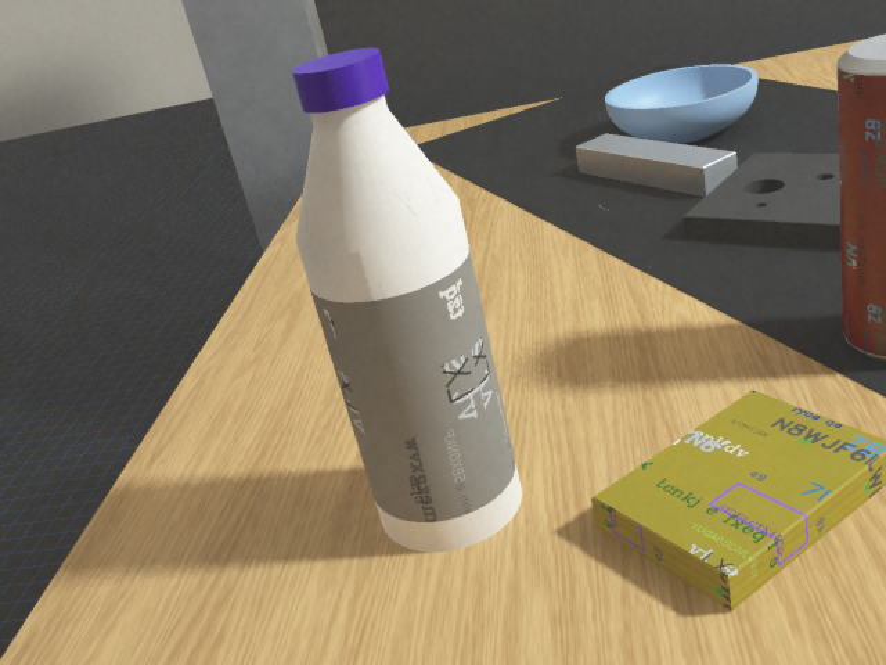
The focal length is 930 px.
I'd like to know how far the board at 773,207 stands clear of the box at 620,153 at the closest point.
0.005 m

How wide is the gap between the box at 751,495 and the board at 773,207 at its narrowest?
0.172 m

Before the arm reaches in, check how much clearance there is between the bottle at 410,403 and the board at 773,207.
0.241 m

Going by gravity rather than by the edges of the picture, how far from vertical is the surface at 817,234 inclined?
0°

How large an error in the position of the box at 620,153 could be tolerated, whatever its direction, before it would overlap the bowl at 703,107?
0.013 m

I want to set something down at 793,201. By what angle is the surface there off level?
0°

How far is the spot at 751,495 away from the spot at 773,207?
0.273 m

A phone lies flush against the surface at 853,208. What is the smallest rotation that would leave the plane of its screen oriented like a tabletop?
90°

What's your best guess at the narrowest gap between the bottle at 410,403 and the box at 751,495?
0.035 m

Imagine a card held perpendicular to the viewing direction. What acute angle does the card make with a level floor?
64°

